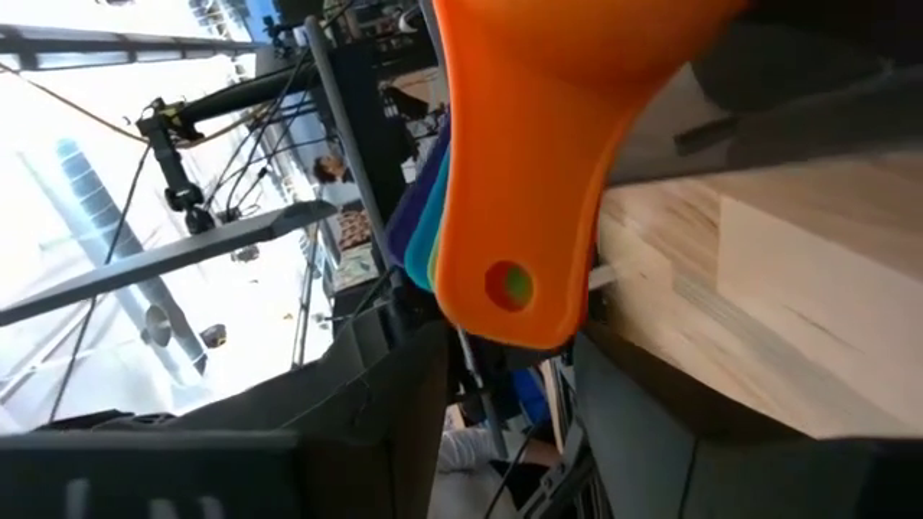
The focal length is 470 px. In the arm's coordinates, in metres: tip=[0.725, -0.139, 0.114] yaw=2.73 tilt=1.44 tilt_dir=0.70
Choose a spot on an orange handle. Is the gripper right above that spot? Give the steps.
Orange handle: at (504, 281)
Spot straight below the gripper: (876, 237)
Offset right in the image ≈ -0.013 m
Offset up in the image ≈ 0.020 m (as if seen from straight overhead; perspective puts the point's pixel below the landing spot)
Image right, in the arm's axes = (cos(yaw), sin(yaw)) = (cos(2.73), sin(2.73)) = (-0.916, 0.400)
Image up, in the arm's axes = (-sin(yaw), cos(yaw)) = (-0.400, -0.916)
Move = offset right * image right + offset up * image up = -0.013 * (-0.916, 0.400) + 0.020 * (-0.400, -0.916) = (0.004, -0.024) m
New position = tip + move = (0.725, -0.139) + (0.004, -0.024) = (0.729, -0.163) m
Length of the move = sqrt(0.004^2 + (-0.024)^2) = 0.024 m
Lined up (within 0.02 m)? 0.024 >= 0.02, so no
